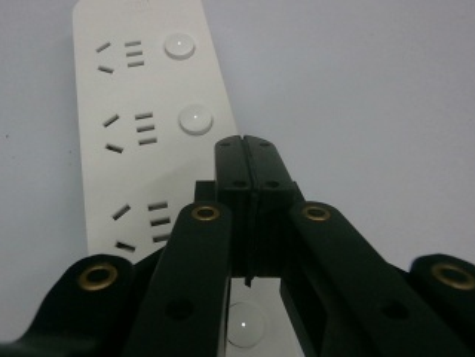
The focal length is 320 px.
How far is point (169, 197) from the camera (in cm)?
13.0
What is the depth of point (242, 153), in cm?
10.1
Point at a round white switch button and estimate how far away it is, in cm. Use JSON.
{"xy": [180, 48], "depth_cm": 15.6}
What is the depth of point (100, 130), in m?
0.141
